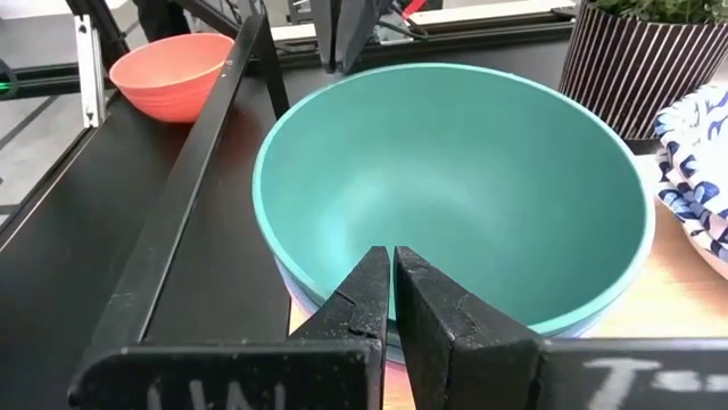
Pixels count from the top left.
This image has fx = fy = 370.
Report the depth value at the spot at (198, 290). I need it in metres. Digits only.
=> 0.288
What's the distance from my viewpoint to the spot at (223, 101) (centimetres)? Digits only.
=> 13.5
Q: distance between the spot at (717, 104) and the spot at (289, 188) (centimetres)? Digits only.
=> 27.7
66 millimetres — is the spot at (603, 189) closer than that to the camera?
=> No.
